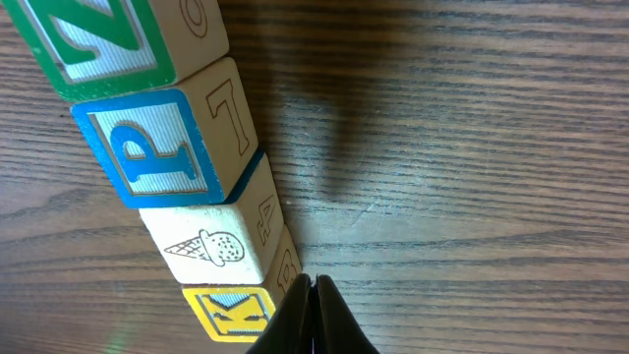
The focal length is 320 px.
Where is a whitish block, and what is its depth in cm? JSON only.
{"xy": [217, 240], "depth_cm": 8.8}
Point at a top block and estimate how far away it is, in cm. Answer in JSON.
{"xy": [116, 47], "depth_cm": 6.2}
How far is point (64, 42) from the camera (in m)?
0.06
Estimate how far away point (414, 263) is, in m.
0.12
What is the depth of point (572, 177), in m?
0.10
